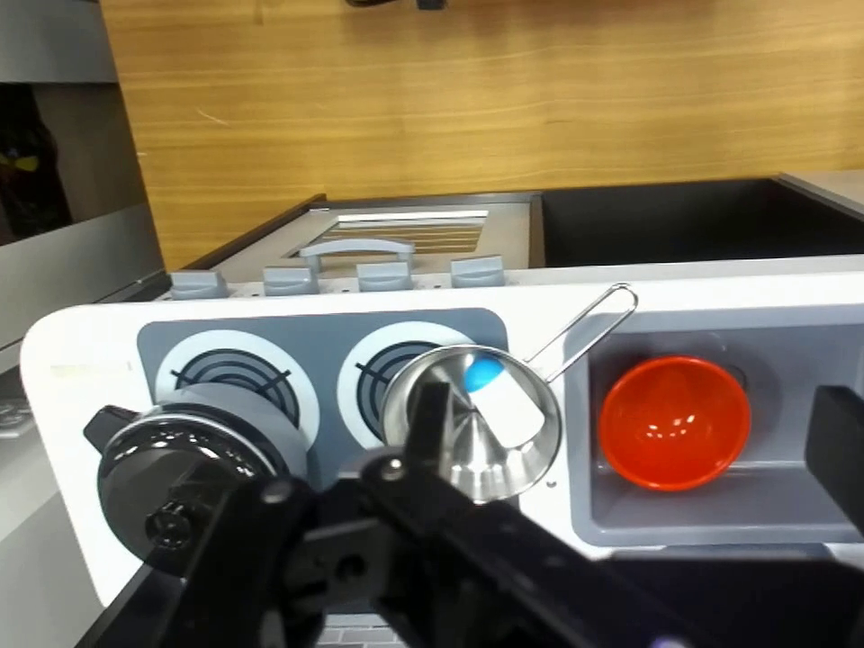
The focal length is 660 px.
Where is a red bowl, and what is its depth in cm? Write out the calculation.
Position in the image: (677, 410)
Edge pixels: (598, 423), (750, 423)
Span in the image = 750 - 598 = 152 px
Physical span ≈ 10.7 cm
Distance = focal length × physical span / span in the image = 660 × 10.7 / 152 = 46.5 cm
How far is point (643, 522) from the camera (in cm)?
48.6
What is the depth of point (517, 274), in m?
0.479
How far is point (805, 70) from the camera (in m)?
0.843
